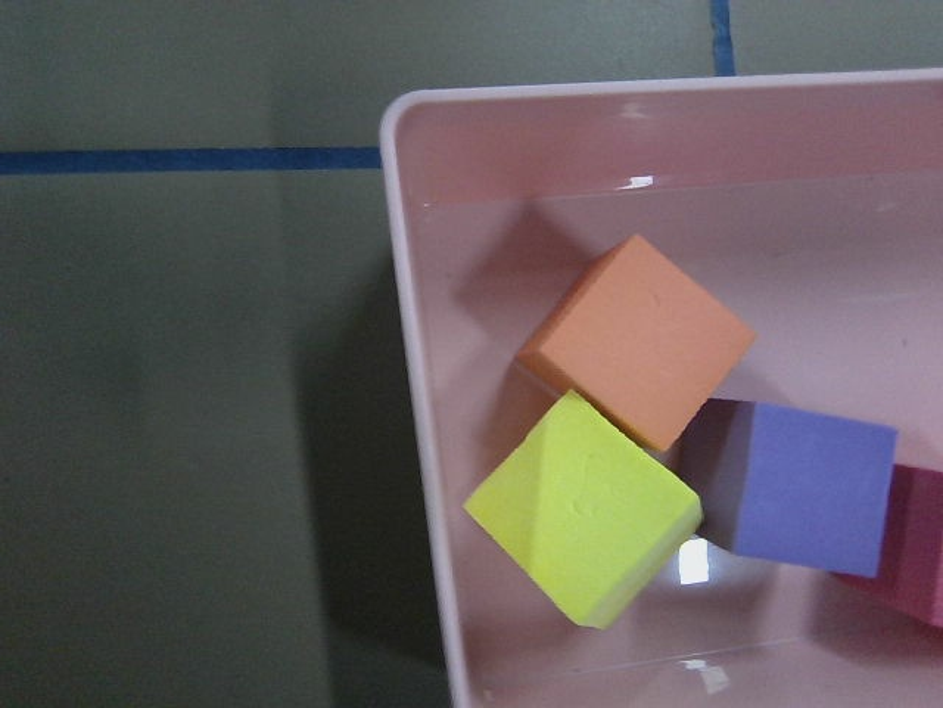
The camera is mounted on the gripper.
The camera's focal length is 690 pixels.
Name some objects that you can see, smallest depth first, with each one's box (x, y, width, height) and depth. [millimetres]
- yellow cube: [464, 391, 237, 237], 269 mm
- orange cube: [517, 236, 239, 214], 277 mm
- blue cube: [679, 400, 218, 177], 280 mm
- pink plastic bin: [382, 69, 561, 639], 342 mm

